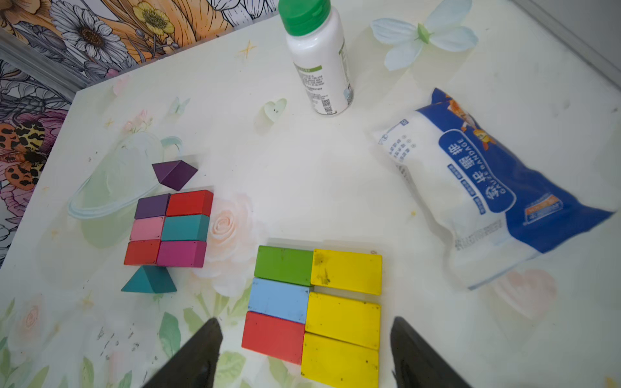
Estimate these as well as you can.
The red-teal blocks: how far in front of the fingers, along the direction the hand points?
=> 6.7 in
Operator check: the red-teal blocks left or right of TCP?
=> Left
